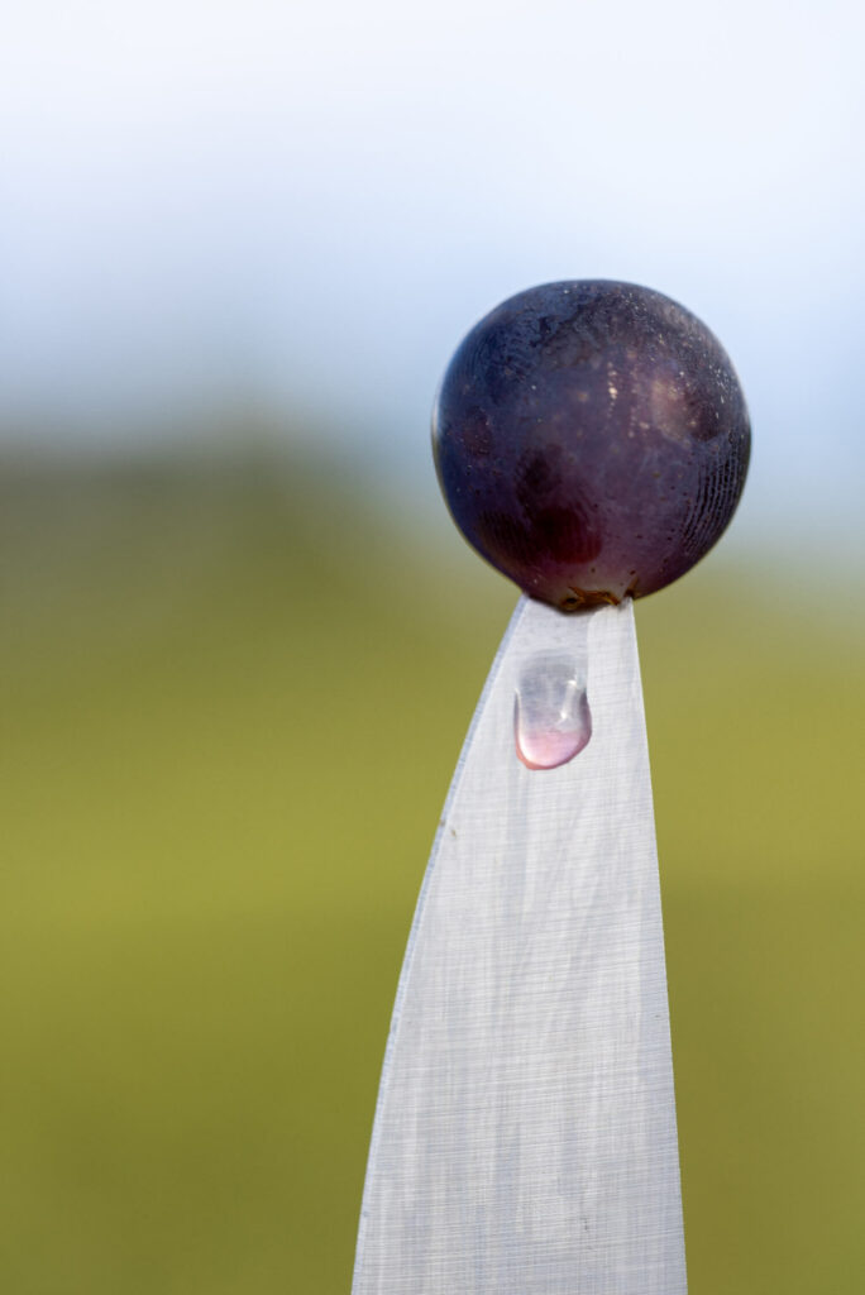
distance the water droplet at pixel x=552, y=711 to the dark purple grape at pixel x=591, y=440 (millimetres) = 17
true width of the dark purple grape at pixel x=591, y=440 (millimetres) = 17
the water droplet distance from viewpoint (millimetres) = 115
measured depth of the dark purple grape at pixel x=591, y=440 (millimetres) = 107
